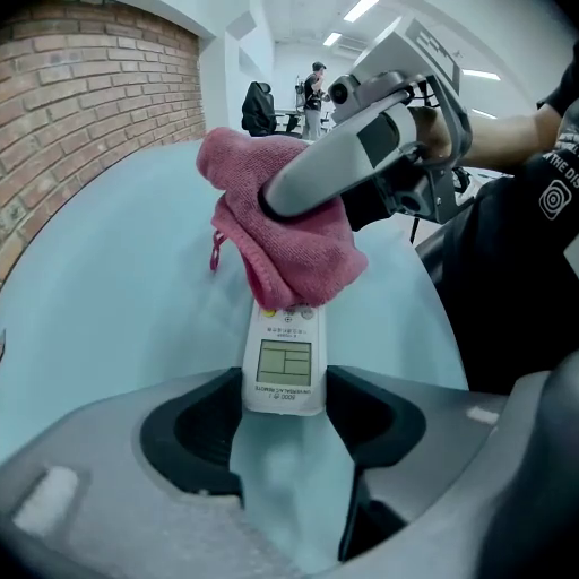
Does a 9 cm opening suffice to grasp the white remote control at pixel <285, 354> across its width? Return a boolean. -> true
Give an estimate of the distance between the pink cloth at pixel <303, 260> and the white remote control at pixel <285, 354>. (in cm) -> around 5.9 cm
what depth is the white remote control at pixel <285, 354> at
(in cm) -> around 7.5 cm
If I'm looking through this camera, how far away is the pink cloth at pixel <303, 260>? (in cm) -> around 10.8 cm
